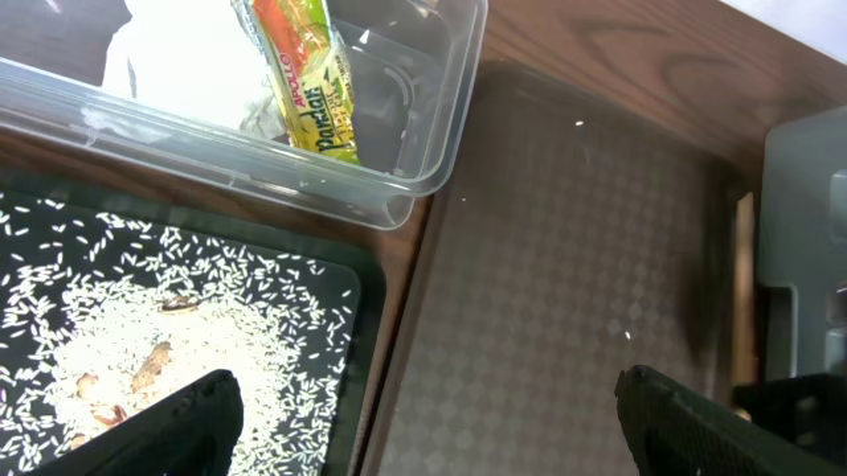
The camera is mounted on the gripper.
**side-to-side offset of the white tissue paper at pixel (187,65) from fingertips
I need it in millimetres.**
Left 153 mm

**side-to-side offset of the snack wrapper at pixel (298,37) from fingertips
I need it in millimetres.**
Left 78 mm

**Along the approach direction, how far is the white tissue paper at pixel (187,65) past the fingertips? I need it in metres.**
0.221 m

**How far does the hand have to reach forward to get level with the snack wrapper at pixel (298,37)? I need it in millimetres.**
217 mm

